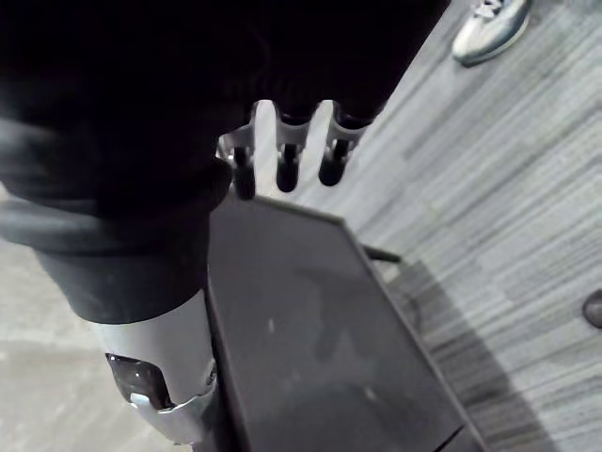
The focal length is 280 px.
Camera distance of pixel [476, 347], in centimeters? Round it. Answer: Pixel [476, 347] sits about 59 centimeters away.
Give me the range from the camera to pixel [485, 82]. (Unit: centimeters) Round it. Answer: It's 62 centimeters away.
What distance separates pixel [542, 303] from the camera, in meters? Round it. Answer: It's roughly 0.51 meters from the lens.
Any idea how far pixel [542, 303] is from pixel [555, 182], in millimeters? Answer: 221 millimeters or so.
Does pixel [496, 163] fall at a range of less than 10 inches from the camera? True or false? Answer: False
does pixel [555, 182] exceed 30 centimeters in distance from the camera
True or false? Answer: True
